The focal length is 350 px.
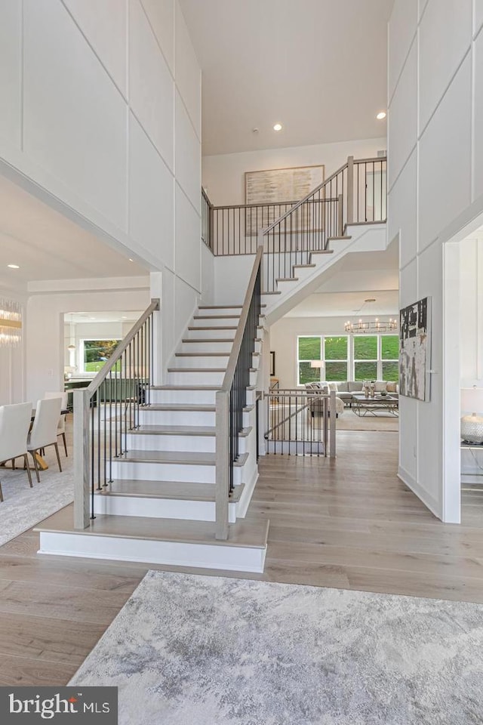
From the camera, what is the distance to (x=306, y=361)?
13195 mm

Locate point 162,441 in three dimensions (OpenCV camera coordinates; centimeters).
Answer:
(-73, 73, 331)

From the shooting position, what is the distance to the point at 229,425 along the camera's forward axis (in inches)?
104

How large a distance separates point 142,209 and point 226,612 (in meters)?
3.35

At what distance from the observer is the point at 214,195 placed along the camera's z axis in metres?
7.84

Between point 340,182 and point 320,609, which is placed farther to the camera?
point 340,182

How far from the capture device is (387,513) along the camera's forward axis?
316 cm

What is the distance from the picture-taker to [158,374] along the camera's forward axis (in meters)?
4.02

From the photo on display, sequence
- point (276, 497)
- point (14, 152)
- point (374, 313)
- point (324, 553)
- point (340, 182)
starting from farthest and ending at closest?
point (374, 313) > point (340, 182) > point (276, 497) > point (324, 553) > point (14, 152)

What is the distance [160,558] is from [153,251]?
2.86 m

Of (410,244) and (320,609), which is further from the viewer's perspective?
(410,244)

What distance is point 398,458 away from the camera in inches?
177

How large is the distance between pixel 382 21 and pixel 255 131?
272cm

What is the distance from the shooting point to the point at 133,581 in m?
2.19

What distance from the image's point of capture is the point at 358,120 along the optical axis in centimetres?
671

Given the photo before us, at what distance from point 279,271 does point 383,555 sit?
4.68m

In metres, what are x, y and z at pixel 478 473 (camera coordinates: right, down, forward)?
(2.57, 1.20, 3.85)

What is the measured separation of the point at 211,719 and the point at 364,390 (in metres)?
10.7

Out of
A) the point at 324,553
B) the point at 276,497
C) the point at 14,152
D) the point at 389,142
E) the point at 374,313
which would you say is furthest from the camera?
the point at 374,313

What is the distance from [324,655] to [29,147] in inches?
121

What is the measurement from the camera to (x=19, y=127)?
77.7 inches

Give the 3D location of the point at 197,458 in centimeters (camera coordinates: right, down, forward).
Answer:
(-38, 83, 307)

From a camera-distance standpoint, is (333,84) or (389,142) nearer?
(389,142)
